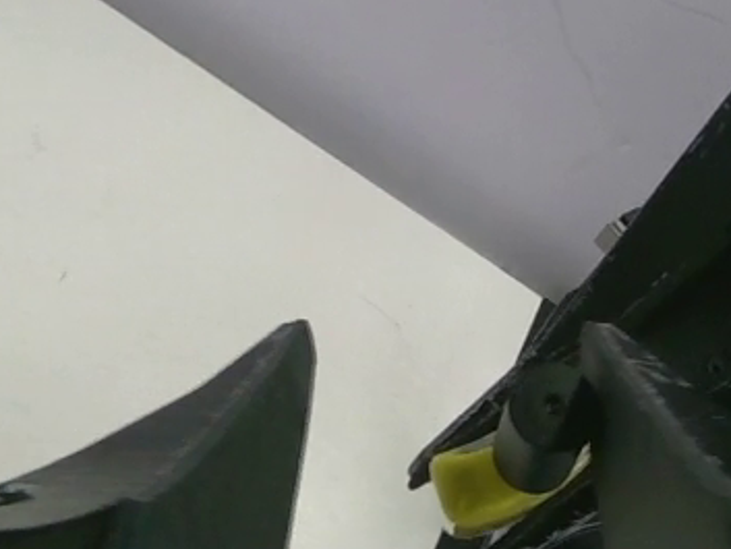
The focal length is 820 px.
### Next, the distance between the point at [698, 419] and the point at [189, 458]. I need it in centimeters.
roughly 5.8 cm

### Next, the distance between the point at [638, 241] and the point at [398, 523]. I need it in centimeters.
roughly 48.5 cm

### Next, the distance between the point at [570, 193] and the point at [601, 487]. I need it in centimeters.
roughly 69.4 cm

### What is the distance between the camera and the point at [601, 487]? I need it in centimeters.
roughly 13.0 cm

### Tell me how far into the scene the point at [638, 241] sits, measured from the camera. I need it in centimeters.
roughly 17.2 cm

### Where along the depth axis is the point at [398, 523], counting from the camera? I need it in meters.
roughly 0.616 m

